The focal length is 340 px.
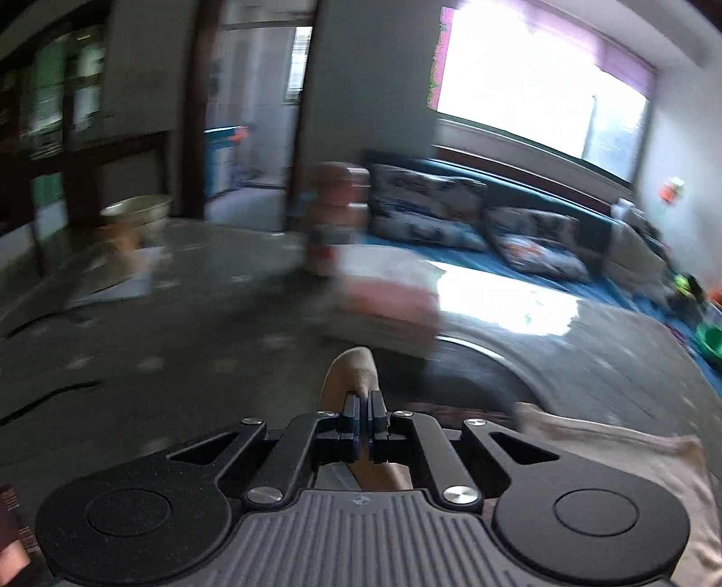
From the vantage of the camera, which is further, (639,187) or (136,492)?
(639,187)

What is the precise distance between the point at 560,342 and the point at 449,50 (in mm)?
2621

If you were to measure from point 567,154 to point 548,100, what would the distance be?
50.0 centimetres

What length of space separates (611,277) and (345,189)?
2054 mm

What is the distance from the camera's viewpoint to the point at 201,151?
6.395ft

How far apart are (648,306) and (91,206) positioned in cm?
357.5

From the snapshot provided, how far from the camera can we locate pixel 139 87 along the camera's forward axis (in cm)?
149.6

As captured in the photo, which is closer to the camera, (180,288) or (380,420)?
(380,420)

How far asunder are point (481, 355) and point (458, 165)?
5.761 feet

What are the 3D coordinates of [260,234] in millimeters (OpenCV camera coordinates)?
(-180, -144, 554)

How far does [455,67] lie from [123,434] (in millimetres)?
2861

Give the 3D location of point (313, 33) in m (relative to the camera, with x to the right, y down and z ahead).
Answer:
(-0.289, -1.623, 1.392)

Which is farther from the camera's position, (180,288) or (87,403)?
(180,288)

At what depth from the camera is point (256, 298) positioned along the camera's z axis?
0.39 m

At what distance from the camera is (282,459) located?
74 millimetres

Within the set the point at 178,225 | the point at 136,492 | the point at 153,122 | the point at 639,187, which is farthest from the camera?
the point at 639,187

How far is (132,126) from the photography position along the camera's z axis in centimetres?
162.7

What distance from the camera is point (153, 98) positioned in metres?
1.56

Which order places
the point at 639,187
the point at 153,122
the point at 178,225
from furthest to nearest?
the point at 639,187, the point at 153,122, the point at 178,225

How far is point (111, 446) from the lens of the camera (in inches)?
7.46

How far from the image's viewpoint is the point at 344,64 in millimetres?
1511

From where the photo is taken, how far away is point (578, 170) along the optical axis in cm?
217.0

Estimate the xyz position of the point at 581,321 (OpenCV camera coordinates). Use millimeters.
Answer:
(368, 7, 482)
